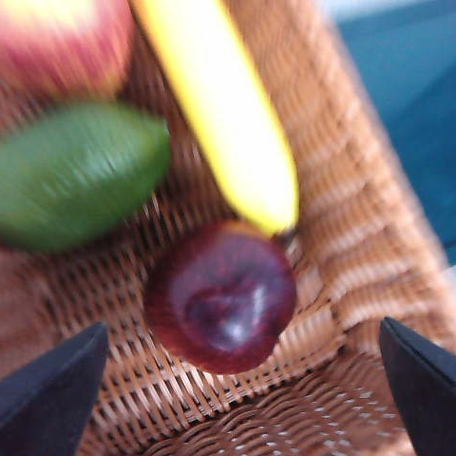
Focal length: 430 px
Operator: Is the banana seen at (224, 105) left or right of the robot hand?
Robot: left
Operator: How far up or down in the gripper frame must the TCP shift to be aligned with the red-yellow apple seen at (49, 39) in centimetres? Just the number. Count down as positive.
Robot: -8.1
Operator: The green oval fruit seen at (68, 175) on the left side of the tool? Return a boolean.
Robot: True
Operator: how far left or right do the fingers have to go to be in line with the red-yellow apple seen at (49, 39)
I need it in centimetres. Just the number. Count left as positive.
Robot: 7.7
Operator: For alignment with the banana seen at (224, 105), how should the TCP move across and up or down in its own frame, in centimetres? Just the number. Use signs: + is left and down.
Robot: (1.0, -5.5)
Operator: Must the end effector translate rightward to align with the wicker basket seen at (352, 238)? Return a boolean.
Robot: True
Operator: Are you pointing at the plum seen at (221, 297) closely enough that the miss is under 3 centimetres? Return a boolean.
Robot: True
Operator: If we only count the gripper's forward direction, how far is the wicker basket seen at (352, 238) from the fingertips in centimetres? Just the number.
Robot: 8.2
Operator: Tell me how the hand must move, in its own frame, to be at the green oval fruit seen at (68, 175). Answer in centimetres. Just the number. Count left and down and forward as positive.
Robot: (6.9, -3.2, 5.8)
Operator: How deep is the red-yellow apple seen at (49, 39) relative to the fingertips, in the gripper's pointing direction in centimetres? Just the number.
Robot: 7.9
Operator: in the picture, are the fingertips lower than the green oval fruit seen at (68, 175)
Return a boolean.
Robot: True
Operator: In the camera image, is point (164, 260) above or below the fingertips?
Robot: Above
